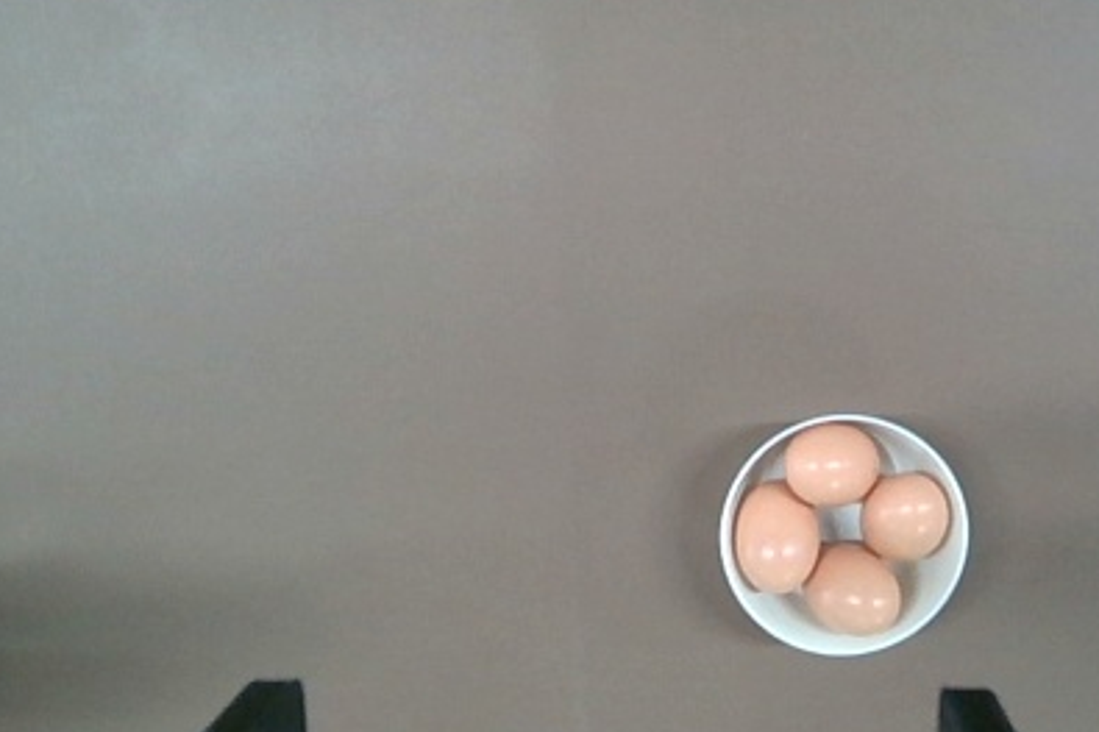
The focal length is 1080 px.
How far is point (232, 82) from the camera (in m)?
0.54
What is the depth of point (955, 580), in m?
0.52
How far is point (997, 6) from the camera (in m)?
0.53
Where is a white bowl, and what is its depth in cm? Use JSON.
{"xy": [927, 580], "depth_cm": 53.0}
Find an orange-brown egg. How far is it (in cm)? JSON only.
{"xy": [772, 530], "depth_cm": 51.4}
